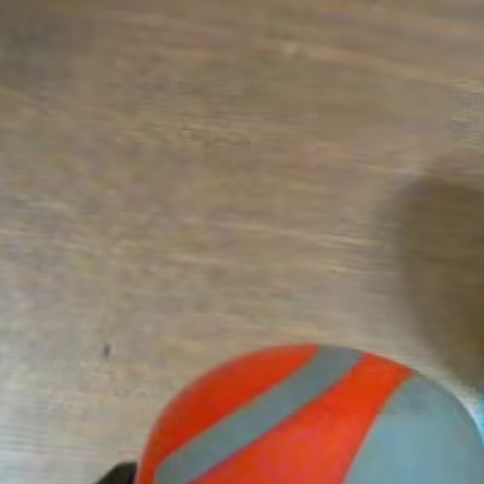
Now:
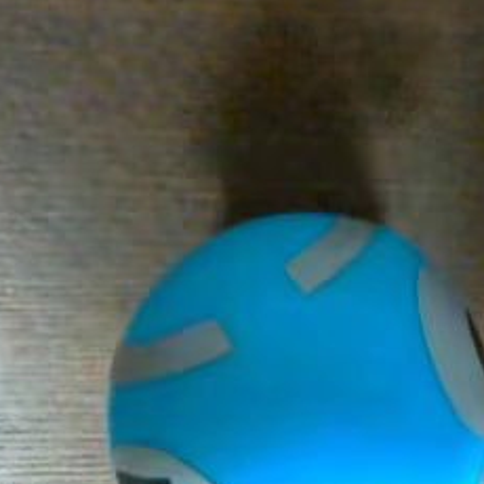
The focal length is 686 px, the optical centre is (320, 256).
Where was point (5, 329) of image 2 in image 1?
hidden
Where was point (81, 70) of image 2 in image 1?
[465, 232]
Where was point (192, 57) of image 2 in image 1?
out of view
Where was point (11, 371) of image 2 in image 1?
hidden
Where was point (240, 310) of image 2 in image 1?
out of view
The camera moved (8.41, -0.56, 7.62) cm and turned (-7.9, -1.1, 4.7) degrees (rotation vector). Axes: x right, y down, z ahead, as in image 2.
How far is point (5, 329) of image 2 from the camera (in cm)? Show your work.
Same point in image 1: hidden, so can't triangulate
Depth by eye ≈ 13.7 cm
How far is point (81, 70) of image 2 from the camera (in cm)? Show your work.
Same point in image 1: (465, 232)
Lens distortion: small
With the camera's turn undone = (465, 232) rotated by (7.9, 1.1, -4.7) degrees = (475, 123)
Disparity in x = 475 - 81 = 394 px
Pixels from centre = 475 - 320 = 155 px
Depth = (focal length * move right - pixels from centre * move ahead) / disparity = (686 * 8.41 - 155 * 7.62) / 394 = (5769.26 - 1181.1) / 394 = 4588.16 / 394 = 11.6 cm
